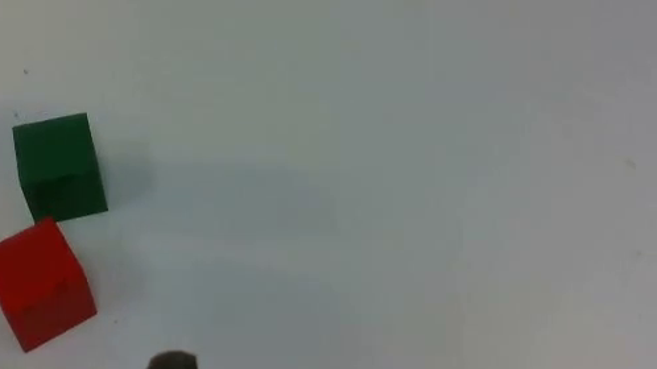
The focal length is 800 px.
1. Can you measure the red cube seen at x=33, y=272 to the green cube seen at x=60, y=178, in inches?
2.8 in
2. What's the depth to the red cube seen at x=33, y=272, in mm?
468 mm
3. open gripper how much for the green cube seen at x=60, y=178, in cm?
4.9 cm
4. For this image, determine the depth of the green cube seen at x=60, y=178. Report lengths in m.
0.513 m
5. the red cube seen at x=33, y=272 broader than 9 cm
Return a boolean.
false
